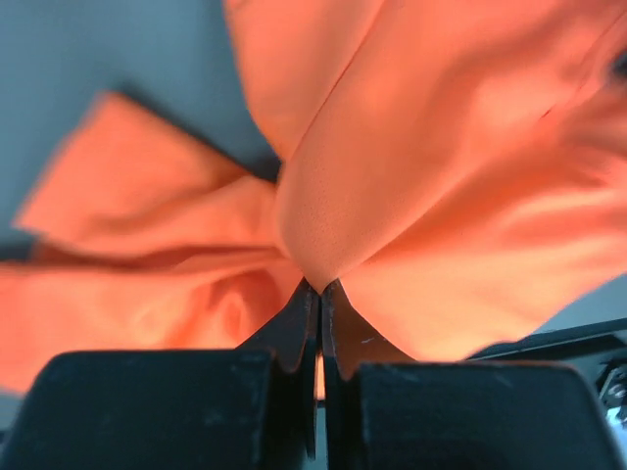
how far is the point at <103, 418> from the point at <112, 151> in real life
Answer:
0.199m
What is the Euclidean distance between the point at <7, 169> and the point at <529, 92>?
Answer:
0.276m
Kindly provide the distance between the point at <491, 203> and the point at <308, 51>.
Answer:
0.128m
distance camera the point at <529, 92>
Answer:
0.197m
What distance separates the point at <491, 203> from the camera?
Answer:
0.214m
